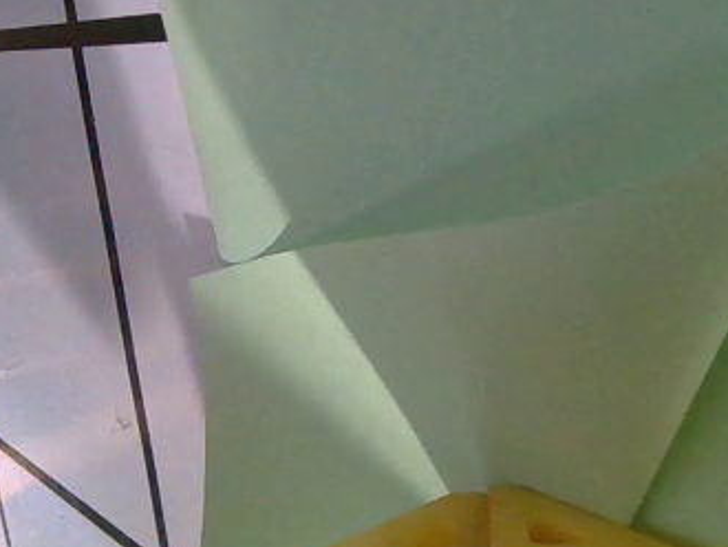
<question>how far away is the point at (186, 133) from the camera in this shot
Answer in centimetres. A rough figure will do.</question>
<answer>13 centimetres.</answer>
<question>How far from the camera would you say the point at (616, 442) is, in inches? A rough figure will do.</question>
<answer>3 inches.</answer>
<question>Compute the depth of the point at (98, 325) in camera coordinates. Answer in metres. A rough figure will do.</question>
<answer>0.17 metres.</answer>
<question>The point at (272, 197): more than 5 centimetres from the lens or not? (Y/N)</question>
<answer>Y.</answer>
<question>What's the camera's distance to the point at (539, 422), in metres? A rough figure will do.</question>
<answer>0.09 metres.</answer>
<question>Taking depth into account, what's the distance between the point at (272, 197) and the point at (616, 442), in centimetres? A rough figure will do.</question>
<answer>5 centimetres.</answer>
